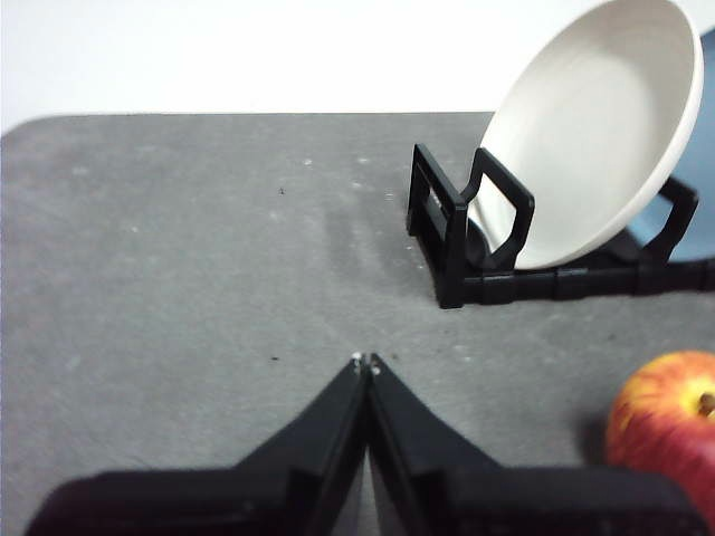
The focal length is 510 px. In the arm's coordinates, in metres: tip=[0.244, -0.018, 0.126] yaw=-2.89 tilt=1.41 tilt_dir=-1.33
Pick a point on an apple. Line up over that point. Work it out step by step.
Apple: pixel (661, 421)
Where the gripper would land: below the image
Gap right in the image ≈ 0.118 m
Gap up in the image ≈ 0.050 m
Image right, in the arm's axes = (cos(yaw), sin(yaw)) = (cos(-2.89), sin(-2.89)) = (-0.969, -0.249)
Image up, in the arm's axes = (-sin(yaw), cos(yaw)) = (0.249, -0.969)
Move = gap right · image right + gap up · image up = 0.118 · (-0.969, -0.249) + 0.050 · (0.249, -0.969) = (-0.102, -0.078) m
Target = tip + move = (0.244, -0.018) + (-0.102, -0.078) = (0.142, -0.096) m
Distance to move = √((-0.102)² + (-0.078)²) = 0.128 m
Lined up to begin with (within 0.02 m)? 0.128 ≥ 0.02, so no
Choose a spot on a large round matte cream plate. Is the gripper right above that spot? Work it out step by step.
Large round matte cream plate: pixel (592, 127)
Where the gripper would land: below the image
Gap right in the image ≈ 0.166 m
Gap up in the image ≈ 0.286 m
Image right, in the arm's axes = (cos(yaw), sin(yaw)) = (cos(-2.89), sin(-2.89)) = (-0.969, -0.249)
Image up, in the arm's axes = (-sin(yaw), cos(yaw)) = (0.249, -0.969)
Move = gap right · image right + gap up · image up = 0.166 · (-0.969, -0.249) + 0.286 · (0.249, -0.969) = (-0.090, -0.318) m
Target = tip + move = (0.244, -0.018) + (-0.090, -0.318) = (0.154, -0.336) m
Distance to move = √((-0.090)² + (-0.318)²) = 0.330 m
Lined up (within 0.02 m)? 0.330 ≥ 0.02, so no
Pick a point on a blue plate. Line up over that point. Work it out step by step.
Blue plate: pixel (696, 166)
Where the gripper would land: below the image
Gap right in the image ≈ 0.271 m
Gap up in the image ≈ 0.309 m
Image right, in the arm's axes = (cos(yaw), sin(yaw)) = (cos(-2.89), sin(-2.89)) = (-0.969, -0.249)
Image up, in the arm's axes = (-sin(yaw), cos(yaw)) = (0.249, -0.969)
Move = gap right · image right + gap up · image up = 0.271 · (-0.969, -0.249) + 0.309 · (0.249, -0.969) = (-0.186, -0.367) m
Target = tip + move = (0.244, -0.018) + (-0.186, -0.367) = (0.058, -0.385) m
Distance to move = √((-0.186)² + (-0.367)²) = 0.411 m
Lined up to begin with (within 0.02 m)? 0.411 ≥ 0.02, so no
